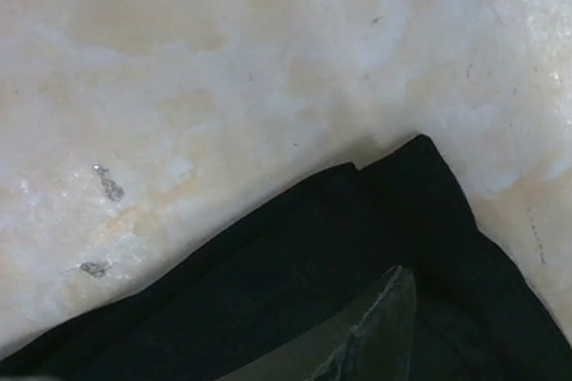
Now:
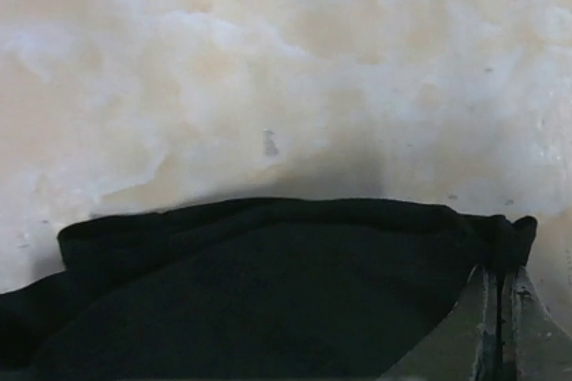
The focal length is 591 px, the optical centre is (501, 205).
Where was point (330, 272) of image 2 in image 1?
[236, 324]
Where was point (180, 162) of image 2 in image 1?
[0, 233]
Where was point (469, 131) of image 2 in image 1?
[369, 108]
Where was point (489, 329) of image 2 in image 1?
on the gripper
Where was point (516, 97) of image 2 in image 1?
[423, 48]
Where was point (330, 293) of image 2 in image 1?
[243, 346]
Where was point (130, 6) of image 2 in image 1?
out of view
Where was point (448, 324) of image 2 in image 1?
on the gripper
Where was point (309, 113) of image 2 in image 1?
[147, 133]
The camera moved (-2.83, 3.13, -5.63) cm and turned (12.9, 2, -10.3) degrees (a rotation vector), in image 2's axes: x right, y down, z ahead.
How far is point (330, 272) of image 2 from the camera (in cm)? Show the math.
Same point in image 1: (236, 324)
Lens distortion: small
Corrected for the turn = (236, 324) rotated by (-12.9, -2, 10.3) degrees = (161, 417)
Shift in x = 161 - 330 = -169 px
Pixels from centre = 161 - 501 = -340 px
Depth = (focal length * move right - pixels from centre * move ahead) / shift = (591 * (-2.83) - (-340) * (-5.63)) / (-169) = (-1672.53 - 1914.2) / (-169) = -3586.73 / (-169) = 21.2 cm
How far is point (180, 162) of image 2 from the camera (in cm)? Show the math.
Same point in image 1: (0, 233)
Lens distortion: too large to triangulate
Depth by eye ≈ 20.1 cm
